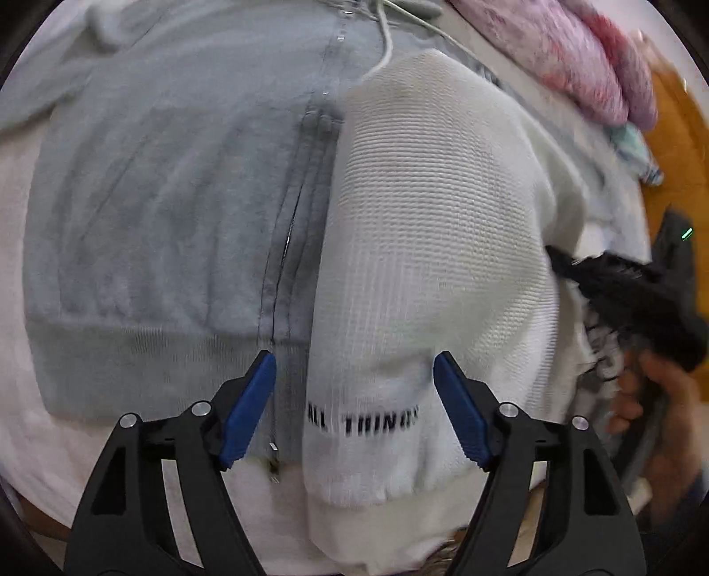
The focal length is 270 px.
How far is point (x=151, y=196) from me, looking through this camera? Close to 0.116 meters.
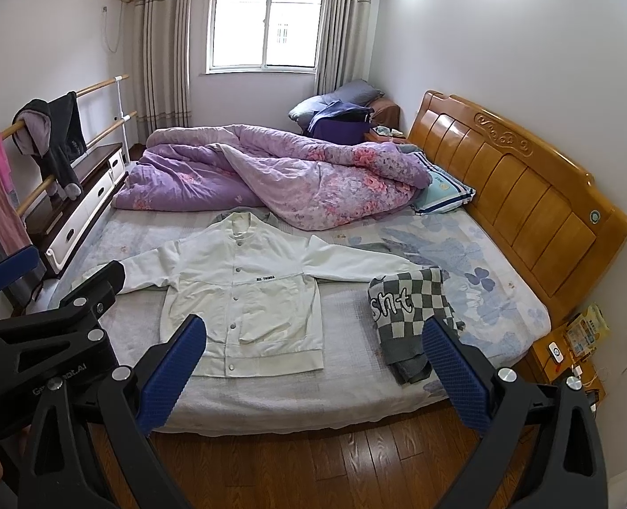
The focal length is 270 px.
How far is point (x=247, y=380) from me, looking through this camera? Close to 0.573 meters.
